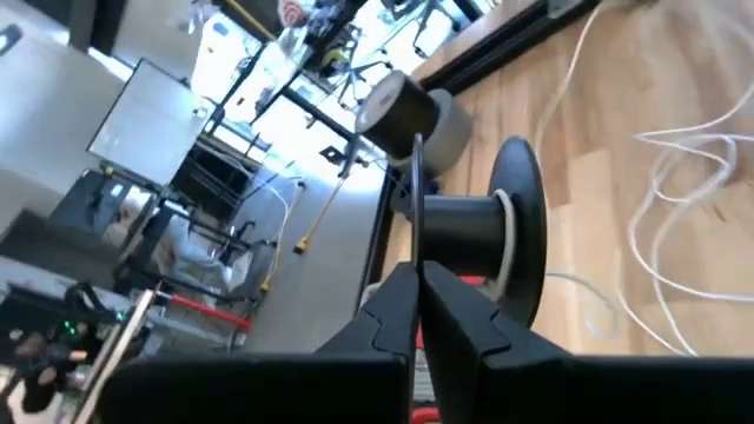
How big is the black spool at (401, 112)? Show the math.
Real span ≈ 9.9 cm
Opposite edges: (377, 145), (420, 87)
Span in the image = √((420 − 377)² + (145 − 87)²) = 72 px
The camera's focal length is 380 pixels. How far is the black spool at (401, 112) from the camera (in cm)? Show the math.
Distance from the camera = focal length × real span / span in the image = 380 × 9.9 / 72 = 52.2 cm
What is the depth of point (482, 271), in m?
0.142
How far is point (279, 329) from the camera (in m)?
2.605
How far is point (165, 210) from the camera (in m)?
3.090
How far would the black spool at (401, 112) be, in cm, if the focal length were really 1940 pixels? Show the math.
Distance from the camera = focal length × real span / span in the image = 1940 × 9.9 / 72 = 266.8 cm
